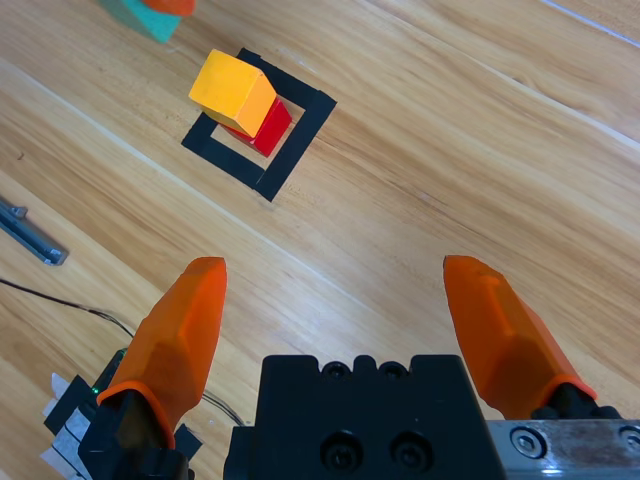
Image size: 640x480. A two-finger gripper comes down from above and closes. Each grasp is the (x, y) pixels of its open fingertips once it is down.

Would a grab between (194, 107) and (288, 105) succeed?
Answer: Yes

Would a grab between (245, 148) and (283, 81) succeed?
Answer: Yes

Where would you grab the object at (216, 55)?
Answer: [[222, 146], [258, 61]]

